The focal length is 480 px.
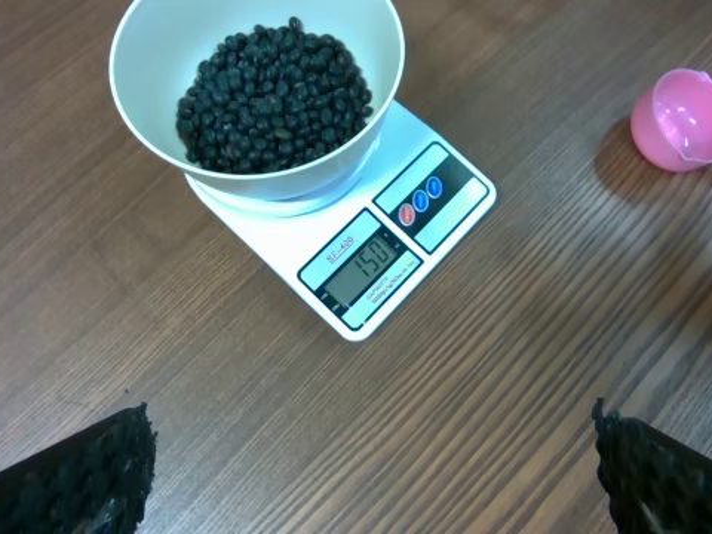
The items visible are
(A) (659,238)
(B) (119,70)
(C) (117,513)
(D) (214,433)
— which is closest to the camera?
(C) (117,513)

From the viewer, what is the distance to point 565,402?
1.013 feet

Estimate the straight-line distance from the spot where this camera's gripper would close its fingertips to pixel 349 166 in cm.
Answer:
21.7

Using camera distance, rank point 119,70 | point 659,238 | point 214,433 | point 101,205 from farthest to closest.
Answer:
point 101,205 → point 659,238 → point 214,433 → point 119,70

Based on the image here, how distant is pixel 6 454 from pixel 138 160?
0.216 metres

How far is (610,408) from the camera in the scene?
0.306 meters

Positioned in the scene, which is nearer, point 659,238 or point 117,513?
point 117,513

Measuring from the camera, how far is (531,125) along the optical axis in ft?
1.220

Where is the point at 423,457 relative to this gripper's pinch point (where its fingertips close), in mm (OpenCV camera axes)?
(38, 87, 208)

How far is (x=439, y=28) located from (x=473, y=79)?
0.188 feet

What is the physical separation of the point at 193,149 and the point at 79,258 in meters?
0.121

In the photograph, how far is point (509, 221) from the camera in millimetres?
348

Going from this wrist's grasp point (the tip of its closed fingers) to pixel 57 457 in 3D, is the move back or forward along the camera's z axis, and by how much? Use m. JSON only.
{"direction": "back", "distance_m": 0.021}

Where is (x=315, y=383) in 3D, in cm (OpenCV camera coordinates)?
(-2.6, 7.7, 32.0)

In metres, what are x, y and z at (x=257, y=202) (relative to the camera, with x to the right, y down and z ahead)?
(-0.062, -0.041, 0.309)

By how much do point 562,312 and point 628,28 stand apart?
0.263 meters

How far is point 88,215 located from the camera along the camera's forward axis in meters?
0.365

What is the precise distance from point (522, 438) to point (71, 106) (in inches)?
16.55

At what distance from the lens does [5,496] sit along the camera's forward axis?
0.064 meters

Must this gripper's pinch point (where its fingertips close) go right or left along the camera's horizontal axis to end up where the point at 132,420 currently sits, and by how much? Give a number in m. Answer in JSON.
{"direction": "left", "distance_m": 0.047}

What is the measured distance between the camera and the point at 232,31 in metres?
0.342

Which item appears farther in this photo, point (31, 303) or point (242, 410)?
point (31, 303)

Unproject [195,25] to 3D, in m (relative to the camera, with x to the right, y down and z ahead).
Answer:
(-0.106, -0.160, 0.325)

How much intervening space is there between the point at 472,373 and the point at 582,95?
24.3cm

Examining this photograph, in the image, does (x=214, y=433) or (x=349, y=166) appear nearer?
(x=349, y=166)

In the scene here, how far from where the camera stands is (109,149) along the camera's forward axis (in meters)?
0.381

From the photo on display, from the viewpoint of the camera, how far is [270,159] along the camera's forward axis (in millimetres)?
307
